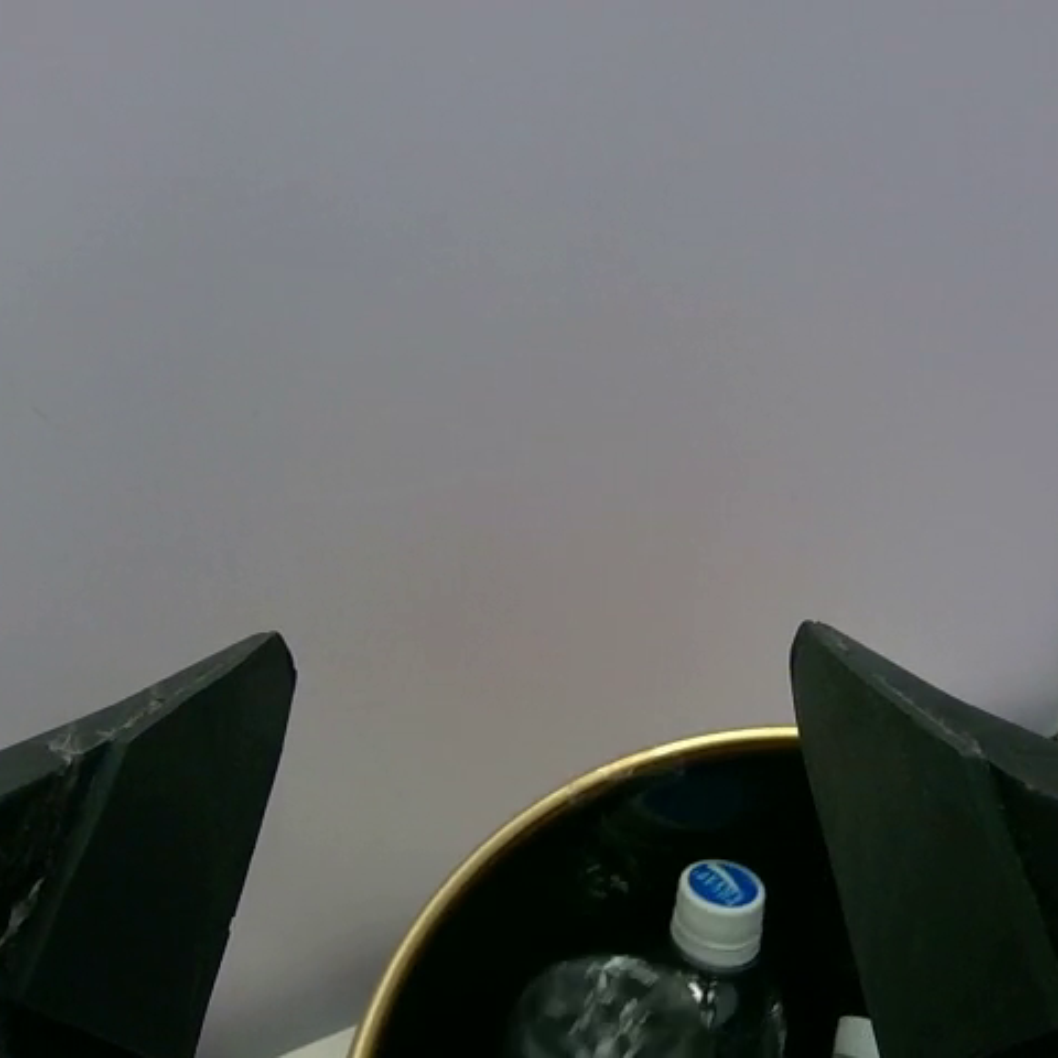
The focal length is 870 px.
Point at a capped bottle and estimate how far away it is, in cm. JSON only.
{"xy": [717, 913], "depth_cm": 29.0}
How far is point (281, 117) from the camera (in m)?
0.356
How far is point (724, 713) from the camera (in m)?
0.544
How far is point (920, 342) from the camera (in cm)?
48.9
